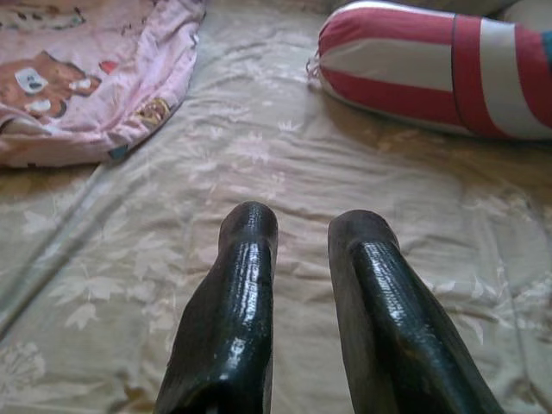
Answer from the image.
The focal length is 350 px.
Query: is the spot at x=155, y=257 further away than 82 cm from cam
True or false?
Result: false
